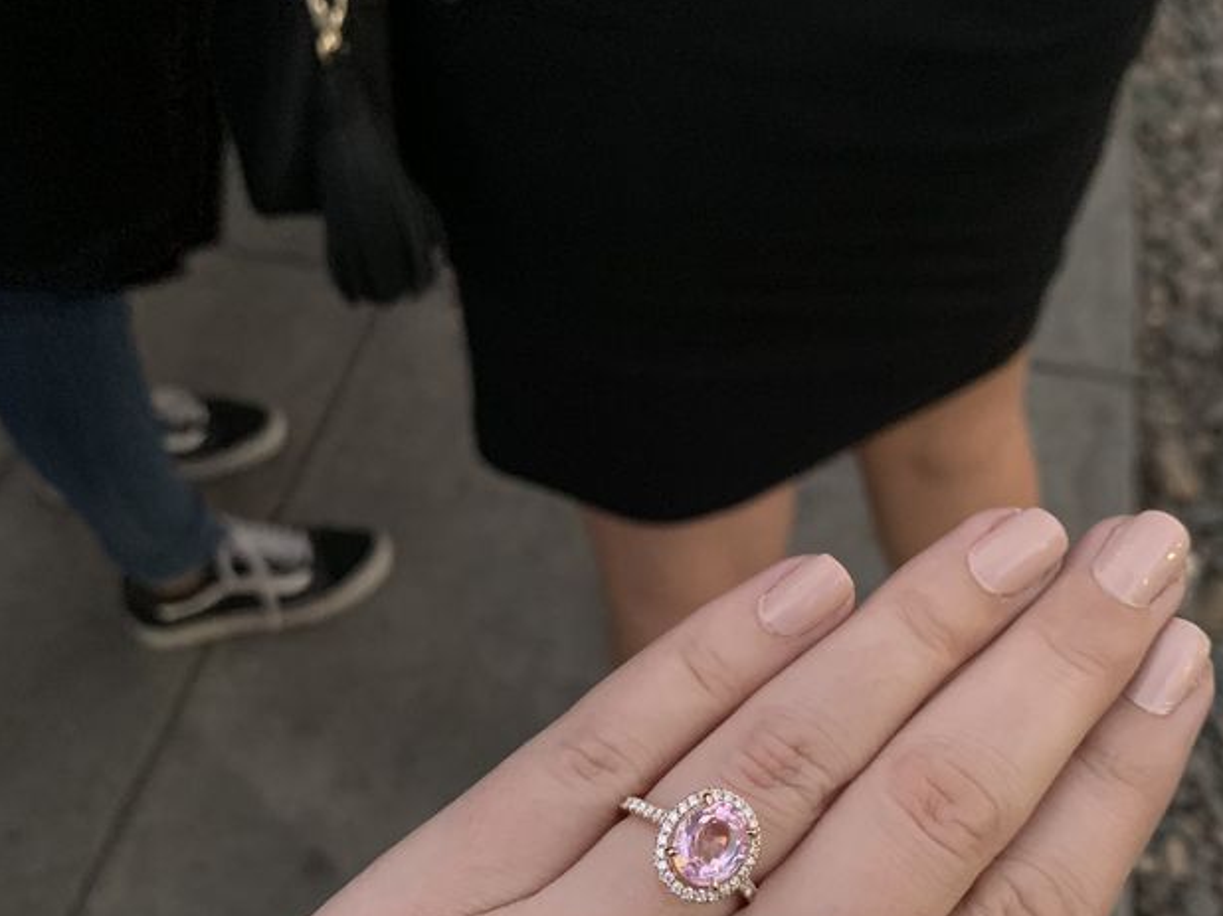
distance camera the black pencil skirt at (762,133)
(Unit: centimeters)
The black pencil skirt at (762,133) sits about 117.3 centimeters away.
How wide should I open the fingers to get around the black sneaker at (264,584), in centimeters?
Looks like 11.4 centimeters.
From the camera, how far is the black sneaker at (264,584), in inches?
The depth is 80.1 inches.
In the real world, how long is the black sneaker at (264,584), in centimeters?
That's around 25.6 centimeters.
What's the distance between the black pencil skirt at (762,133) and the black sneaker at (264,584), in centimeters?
99.4 centimeters
